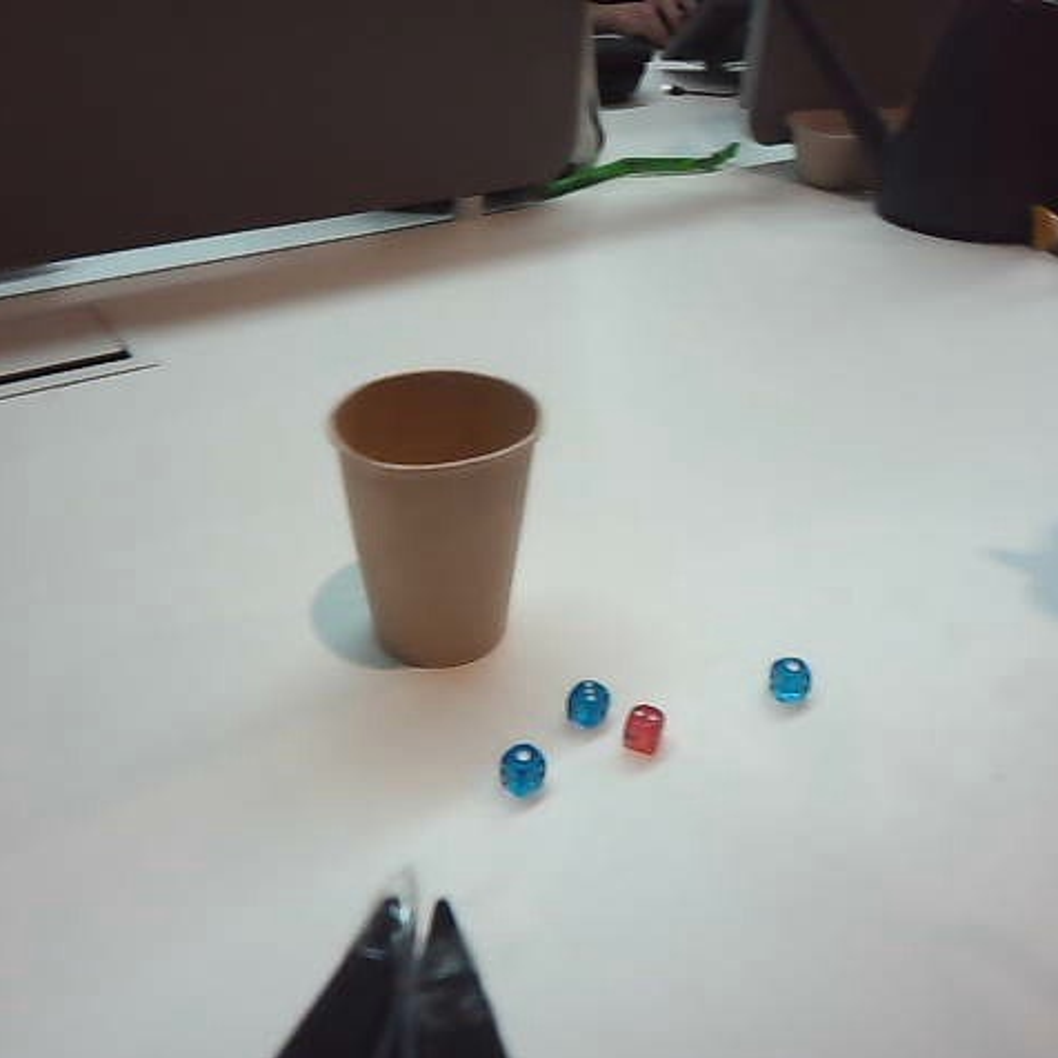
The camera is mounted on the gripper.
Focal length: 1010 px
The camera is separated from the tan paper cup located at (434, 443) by 15in.
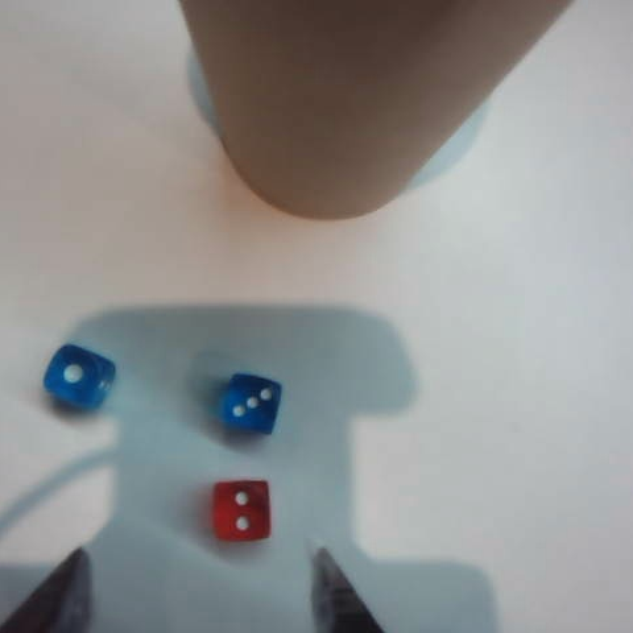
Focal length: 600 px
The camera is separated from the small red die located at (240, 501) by 5in.
